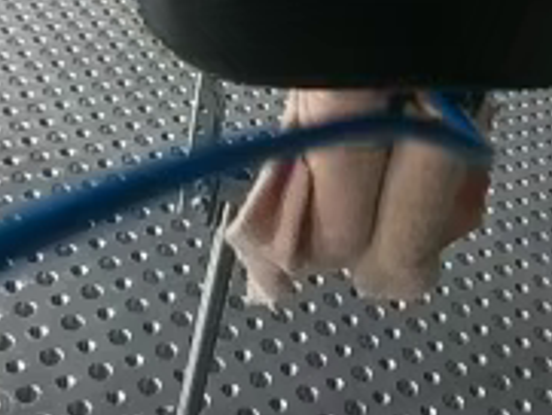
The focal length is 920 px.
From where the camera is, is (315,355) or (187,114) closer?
(315,355)

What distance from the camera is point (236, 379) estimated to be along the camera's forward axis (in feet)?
1.226

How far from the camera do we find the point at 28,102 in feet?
1.658

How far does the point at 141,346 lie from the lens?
379 millimetres

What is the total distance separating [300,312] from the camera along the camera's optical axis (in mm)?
412

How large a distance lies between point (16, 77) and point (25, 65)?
1.6 cm

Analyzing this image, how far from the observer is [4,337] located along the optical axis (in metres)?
0.371

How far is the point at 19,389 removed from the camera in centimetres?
35.1

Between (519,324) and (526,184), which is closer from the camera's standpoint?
(519,324)

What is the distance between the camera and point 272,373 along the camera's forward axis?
0.380 meters

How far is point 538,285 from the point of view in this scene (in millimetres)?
460

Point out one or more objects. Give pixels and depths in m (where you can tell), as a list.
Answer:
- thin metal post (208, 318): 0.305 m
- blue cable (41, 230)

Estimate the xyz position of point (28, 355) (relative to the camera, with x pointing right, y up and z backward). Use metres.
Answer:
(-0.095, -0.057, -0.365)

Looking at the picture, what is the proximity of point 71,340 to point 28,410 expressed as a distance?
0.125ft

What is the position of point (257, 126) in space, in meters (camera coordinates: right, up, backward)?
(-0.010, 0.046, -0.527)

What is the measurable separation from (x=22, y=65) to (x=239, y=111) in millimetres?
125

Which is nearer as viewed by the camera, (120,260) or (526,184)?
(120,260)

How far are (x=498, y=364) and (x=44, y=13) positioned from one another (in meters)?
0.358
